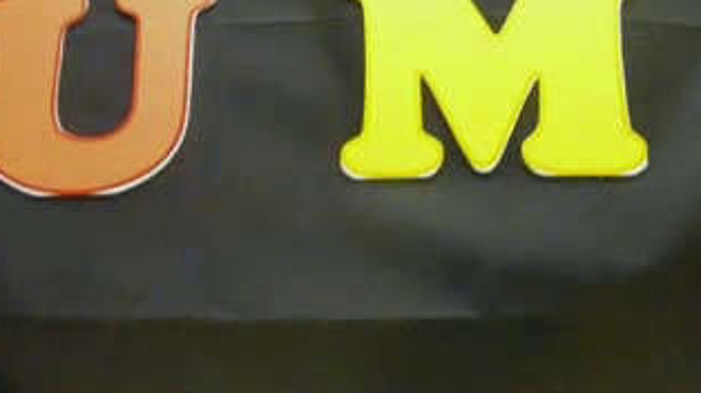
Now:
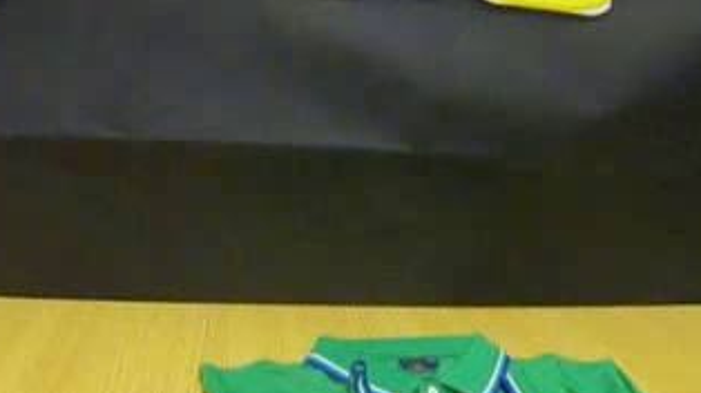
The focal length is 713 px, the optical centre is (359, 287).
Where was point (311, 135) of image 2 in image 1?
[398, 304]
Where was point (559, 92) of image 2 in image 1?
[608, 249]
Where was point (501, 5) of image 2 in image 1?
[550, 177]
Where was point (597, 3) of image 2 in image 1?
[636, 163]
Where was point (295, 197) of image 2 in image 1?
[389, 357]
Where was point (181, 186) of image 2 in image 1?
[290, 353]
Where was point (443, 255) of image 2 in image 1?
out of view
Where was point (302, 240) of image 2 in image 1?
out of view
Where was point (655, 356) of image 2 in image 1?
out of view
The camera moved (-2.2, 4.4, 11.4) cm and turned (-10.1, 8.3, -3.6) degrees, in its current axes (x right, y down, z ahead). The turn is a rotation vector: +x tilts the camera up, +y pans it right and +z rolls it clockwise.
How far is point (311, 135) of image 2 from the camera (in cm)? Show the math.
In image 1: (398, 304)
Lens distortion: too large to triangulate
Depth by eye ~ 64.0 cm
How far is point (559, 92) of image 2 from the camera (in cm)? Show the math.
In image 1: (608, 249)
Lens distortion: too large to triangulate
Depth by eye ~ 65.9 cm
